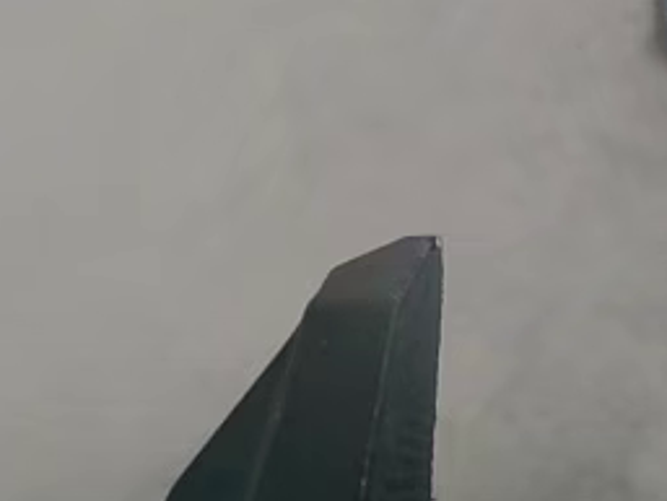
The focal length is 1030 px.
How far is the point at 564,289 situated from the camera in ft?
0.544

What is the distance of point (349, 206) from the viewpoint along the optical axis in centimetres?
19.0

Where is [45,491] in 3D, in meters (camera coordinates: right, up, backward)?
(-0.042, -0.035, -0.161)

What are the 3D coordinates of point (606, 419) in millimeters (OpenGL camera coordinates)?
(40, -25, -148)

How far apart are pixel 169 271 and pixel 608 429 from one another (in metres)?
0.084

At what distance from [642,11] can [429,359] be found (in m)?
0.132

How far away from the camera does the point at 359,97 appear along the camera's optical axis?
0.210m

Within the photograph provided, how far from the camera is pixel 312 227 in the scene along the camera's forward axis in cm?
18.9

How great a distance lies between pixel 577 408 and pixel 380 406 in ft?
0.279

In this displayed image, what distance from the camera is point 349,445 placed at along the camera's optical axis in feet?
0.230

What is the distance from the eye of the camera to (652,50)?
201 millimetres

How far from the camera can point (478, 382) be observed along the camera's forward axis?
0.516 ft

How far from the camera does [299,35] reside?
228 millimetres

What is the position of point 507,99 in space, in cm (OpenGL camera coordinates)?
(3.5, 3.0, -20.0)

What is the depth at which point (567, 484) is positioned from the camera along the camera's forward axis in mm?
142

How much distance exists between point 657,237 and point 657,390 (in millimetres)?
31
